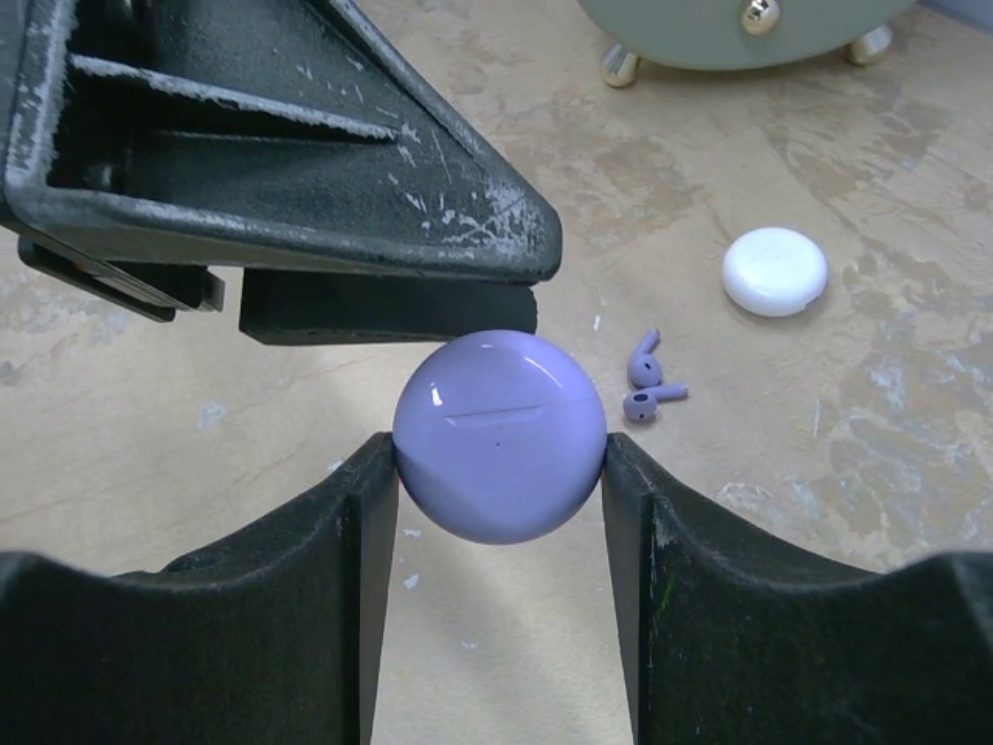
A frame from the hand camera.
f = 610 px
Side to side, the width of the white puck at (773, 264) is about 48 millimeters.
The real-world width of the glossy lilac round puck at (501, 419) is close to 47 millimeters.
The camera is separated from the white puck at (773, 264) by 296 millimeters.
